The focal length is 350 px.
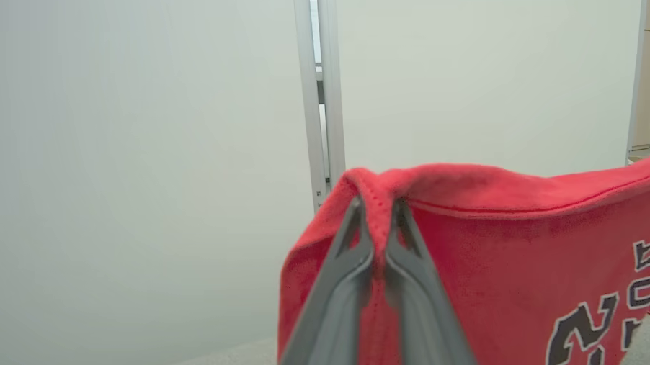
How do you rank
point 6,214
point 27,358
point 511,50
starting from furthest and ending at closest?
point 511,50
point 27,358
point 6,214

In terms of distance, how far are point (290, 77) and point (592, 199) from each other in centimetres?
66.5

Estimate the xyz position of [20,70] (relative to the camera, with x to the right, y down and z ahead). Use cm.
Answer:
(-50.1, -18.6, 61.5)

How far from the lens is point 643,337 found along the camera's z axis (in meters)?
0.402

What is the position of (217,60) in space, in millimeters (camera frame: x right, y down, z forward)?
(-202, -234, 692)

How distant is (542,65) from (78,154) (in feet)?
3.582

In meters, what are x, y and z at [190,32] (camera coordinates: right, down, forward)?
(-0.245, -0.276, 0.671)

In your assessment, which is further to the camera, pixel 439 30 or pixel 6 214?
pixel 439 30

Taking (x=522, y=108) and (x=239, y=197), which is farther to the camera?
(x=522, y=108)

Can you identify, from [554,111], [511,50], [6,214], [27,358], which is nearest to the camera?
[6,214]

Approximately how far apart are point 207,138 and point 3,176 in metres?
0.342

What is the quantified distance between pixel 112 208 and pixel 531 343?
733 millimetres

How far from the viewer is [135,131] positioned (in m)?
0.682

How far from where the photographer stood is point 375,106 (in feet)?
2.603

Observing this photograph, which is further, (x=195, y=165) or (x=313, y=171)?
(x=313, y=171)

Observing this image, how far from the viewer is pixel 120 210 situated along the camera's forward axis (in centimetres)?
70.4

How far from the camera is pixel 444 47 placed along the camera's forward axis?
0.808m

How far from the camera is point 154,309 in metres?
0.759

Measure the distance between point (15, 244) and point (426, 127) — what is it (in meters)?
0.859

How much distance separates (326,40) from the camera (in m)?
0.733

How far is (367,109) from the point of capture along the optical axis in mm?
789

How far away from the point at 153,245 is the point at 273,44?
1.527 feet

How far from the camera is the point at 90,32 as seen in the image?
0.631 metres
